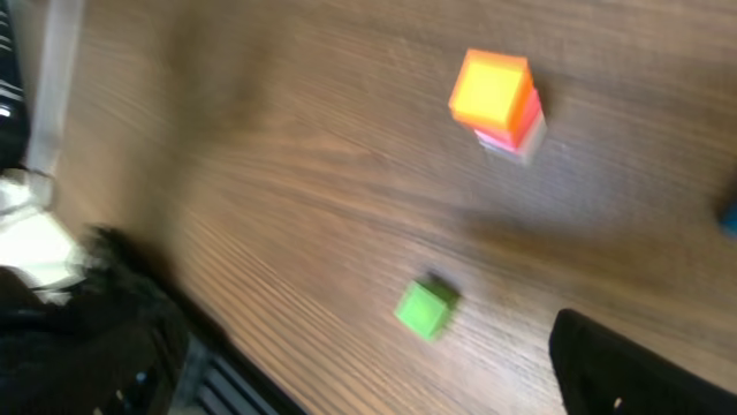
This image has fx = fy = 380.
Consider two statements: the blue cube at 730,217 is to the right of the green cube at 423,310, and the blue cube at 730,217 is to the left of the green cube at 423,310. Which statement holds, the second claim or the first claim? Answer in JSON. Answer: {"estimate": "the first claim"}
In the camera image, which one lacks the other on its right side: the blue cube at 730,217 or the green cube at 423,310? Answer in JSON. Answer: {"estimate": "the blue cube"}
